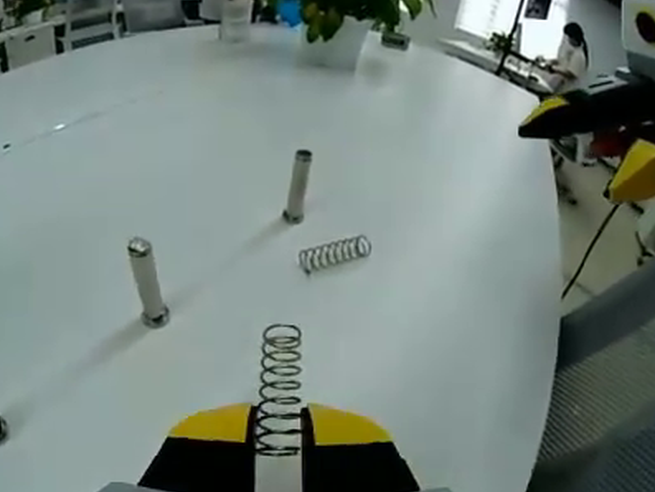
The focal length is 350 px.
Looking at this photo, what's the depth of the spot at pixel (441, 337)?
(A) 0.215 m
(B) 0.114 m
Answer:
(A)
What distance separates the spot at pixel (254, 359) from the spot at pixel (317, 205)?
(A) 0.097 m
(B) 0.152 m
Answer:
(B)
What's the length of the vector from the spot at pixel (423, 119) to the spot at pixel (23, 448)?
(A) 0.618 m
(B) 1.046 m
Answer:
(A)
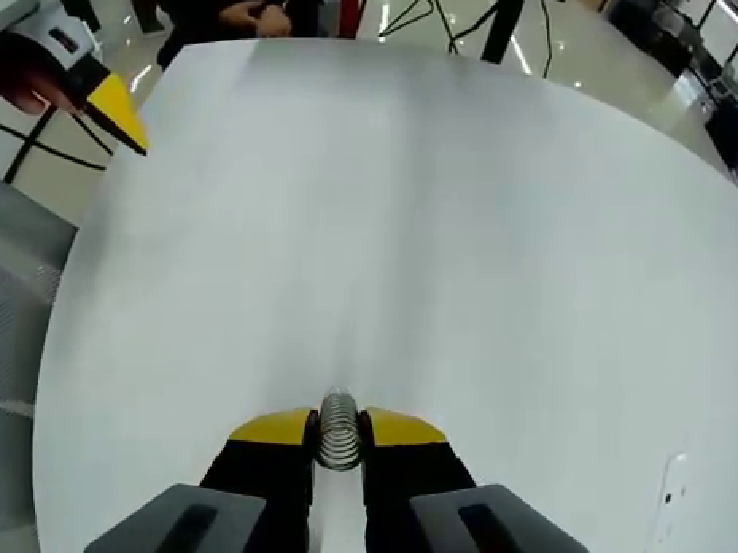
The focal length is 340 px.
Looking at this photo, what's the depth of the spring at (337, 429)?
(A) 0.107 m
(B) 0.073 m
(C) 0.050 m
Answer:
(A)
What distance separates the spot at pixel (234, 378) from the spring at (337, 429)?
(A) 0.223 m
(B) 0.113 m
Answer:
(B)
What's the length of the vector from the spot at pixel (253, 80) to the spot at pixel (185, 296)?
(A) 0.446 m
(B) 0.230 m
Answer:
(B)
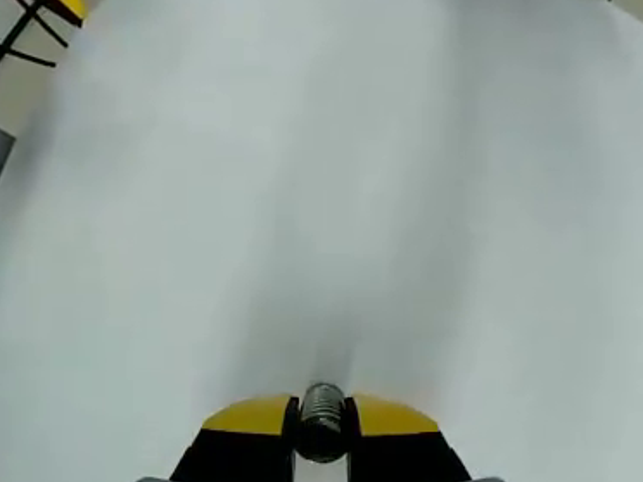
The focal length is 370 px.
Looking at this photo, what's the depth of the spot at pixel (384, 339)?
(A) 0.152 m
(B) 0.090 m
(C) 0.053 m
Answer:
(A)
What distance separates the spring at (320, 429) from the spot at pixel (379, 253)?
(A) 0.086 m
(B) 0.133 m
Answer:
(A)
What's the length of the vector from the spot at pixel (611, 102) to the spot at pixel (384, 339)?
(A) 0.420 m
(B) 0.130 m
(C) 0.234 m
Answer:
(C)
